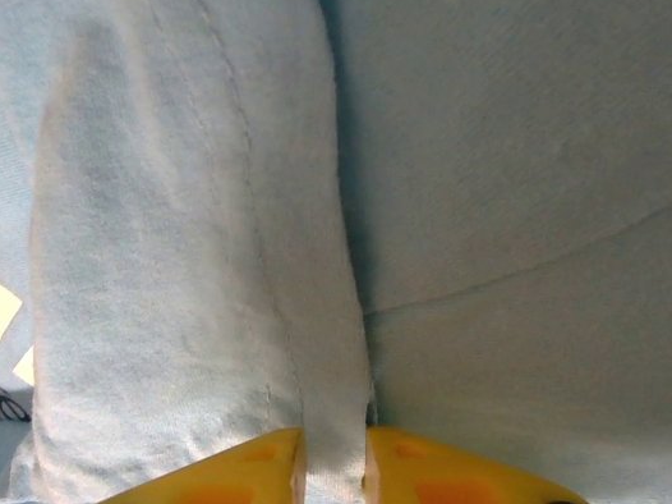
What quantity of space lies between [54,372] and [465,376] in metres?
0.082

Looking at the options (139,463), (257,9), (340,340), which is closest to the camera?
(257,9)

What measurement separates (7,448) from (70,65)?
12.5 cm

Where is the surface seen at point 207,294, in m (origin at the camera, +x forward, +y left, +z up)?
(0.087, 0.023, -0.008)

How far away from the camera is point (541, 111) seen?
0.203 ft

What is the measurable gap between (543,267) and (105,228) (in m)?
0.071

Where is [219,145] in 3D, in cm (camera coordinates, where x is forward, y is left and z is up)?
(7.2, 1.7, 1.5)

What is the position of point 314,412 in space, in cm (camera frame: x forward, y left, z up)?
(9.1, 0.4, -2.9)

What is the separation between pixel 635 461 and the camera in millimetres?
83

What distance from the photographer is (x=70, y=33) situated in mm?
73

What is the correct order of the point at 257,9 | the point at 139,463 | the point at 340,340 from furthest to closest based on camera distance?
the point at 139,463
the point at 340,340
the point at 257,9

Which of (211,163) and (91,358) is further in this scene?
(91,358)

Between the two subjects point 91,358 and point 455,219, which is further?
point 91,358

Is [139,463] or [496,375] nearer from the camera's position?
[496,375]

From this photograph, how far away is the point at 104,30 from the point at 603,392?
9.3cm

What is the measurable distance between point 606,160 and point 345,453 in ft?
0.216

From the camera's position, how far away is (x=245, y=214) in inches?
3.03

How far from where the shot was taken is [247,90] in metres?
0.067

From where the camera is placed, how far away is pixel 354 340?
82mm

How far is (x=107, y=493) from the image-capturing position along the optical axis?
11.3 centimetres

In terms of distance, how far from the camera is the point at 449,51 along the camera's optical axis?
0.203ft

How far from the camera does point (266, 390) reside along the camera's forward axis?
0.094 meters

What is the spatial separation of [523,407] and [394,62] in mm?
60
